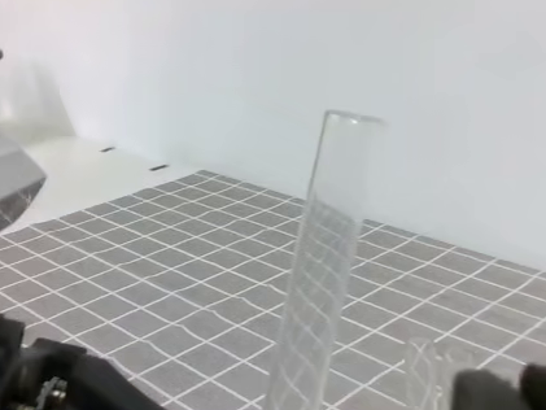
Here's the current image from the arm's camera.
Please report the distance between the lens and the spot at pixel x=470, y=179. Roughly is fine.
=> approximately 85 cm
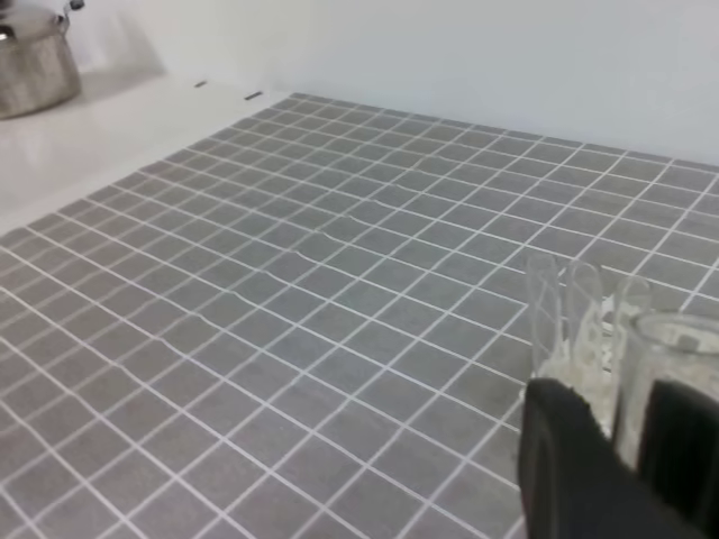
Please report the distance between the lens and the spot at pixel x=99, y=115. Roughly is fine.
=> approximately 109 cm
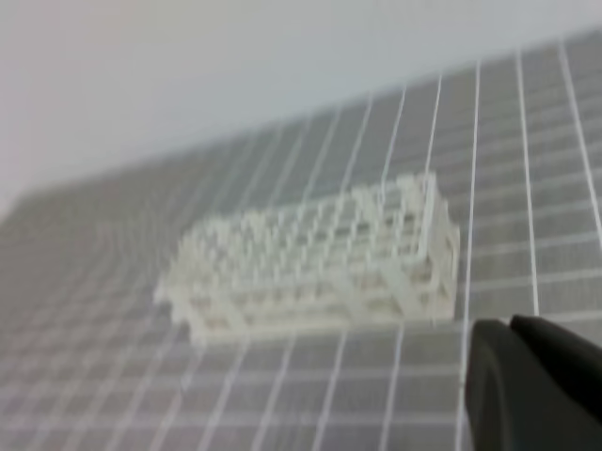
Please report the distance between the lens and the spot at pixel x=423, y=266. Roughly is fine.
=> approximately 41 cm
